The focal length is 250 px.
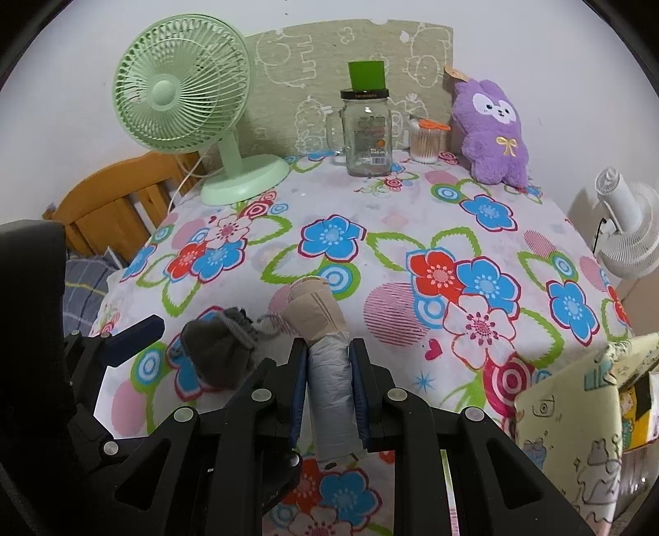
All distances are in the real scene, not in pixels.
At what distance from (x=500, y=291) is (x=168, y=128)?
43.2 cm

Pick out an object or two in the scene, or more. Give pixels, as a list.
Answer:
- cartoon-printed box [585, 417]

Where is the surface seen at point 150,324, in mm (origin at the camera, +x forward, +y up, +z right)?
(143, -29, -122)

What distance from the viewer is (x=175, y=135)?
0.253 m

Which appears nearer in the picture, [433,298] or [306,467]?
[306,467]

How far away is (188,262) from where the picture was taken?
29.0 centimetres

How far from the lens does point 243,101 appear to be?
25.3 cm

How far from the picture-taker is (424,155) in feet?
1.283

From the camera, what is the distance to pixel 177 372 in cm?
18.9

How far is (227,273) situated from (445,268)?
229 mm

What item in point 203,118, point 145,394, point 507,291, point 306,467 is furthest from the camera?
point 203,118

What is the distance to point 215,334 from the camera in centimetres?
16.4

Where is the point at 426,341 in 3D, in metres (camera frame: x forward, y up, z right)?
(0.184, -0.045, 0.077)

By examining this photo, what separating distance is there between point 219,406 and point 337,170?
0.384m

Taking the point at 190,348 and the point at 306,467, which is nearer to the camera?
the point at 306,467

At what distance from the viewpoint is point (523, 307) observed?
186mm

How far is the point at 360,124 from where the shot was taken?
31.2 cm

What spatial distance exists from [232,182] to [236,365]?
12.93 inches
